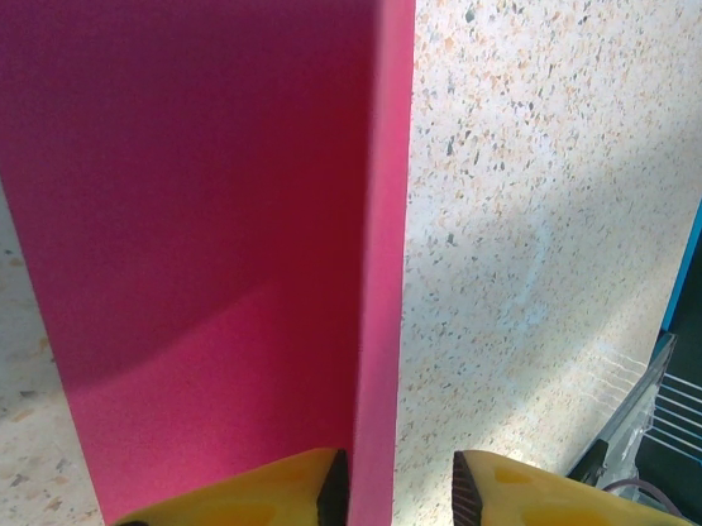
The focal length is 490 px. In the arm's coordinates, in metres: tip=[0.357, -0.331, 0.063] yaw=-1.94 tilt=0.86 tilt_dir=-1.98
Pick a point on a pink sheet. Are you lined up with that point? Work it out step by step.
Pink sheet: pixel (200, 142)
Spot straight below the gripper: (253, 366)
Error right in the picture: about -0.003 m
Error up in the picture: about 0.056 m
Picture right, in the arm's axes = (cos(yaw), sin(yaw)) = (cos(-1.94), sin(-1.94)) = (-0.361, -0.933)
Picture up, in the arm's axes = (-sin(yaw), cos(yaw)) = (0.933, -0.361)
Move = error right * picture right + error up * picture up = -0.003 * (-0.361, -0.933) + 0.056 * (0.933, -0.361) = (0.053, -0.017) m
Target = tip + move = (0.357, -0.331) + (0.053, -0.017) = (0.410, -0.348) m
Distance to move = sqrt(0.053^2 + (-0.017)^2) = 0.056 m
Lined up (within 0.02 m)? 0.056 >= 0.02, so no
